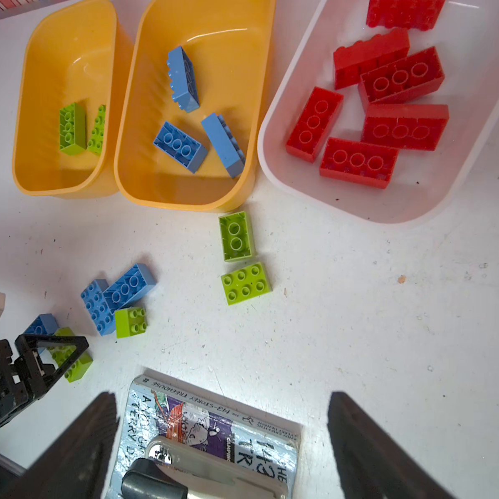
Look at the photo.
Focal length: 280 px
Euclidean distance to the gripper's fingertips: which is smaller, that of the white container at column 485, row 35 or that of the small green lego at column 235, row 224? Name the object. the small green lego
The lime green studded plastic brick at column 246, row 283 stays put; if you carried the white container at column 485, row 35 there, would you move it right or left across the image? left
Which way in the image, up or down, should the robot move the white container at column 485, row 35 to put it at the lime green studded plastic brick at column 246, row 283? down
